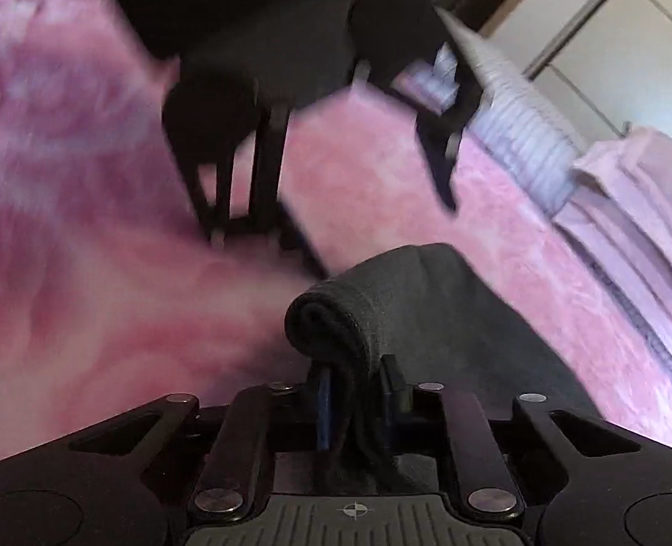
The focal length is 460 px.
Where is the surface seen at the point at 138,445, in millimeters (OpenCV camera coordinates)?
(-33, 29, 69)

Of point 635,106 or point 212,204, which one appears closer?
point 212,204

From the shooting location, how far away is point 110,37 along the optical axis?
0.264 metres

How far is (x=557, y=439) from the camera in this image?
0.068m

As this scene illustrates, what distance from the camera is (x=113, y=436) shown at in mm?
73

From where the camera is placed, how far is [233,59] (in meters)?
0.155

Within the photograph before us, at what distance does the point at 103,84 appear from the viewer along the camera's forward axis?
0.754ft

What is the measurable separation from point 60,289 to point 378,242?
216 mm

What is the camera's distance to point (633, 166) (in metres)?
0.585

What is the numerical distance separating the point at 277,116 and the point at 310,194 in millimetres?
130

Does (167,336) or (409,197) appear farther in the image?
(409,197)

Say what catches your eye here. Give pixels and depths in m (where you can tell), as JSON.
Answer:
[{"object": "pink bed cover", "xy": [45, 272], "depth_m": 0.145}, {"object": "dark jeans", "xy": [419, 322]}]

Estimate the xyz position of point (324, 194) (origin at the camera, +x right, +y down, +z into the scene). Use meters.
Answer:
(-0.008, -0.055, 0.316)

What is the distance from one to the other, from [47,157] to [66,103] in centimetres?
4.8

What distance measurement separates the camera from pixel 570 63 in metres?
1.629

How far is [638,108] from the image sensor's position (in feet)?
4.955

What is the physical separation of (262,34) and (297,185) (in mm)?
151
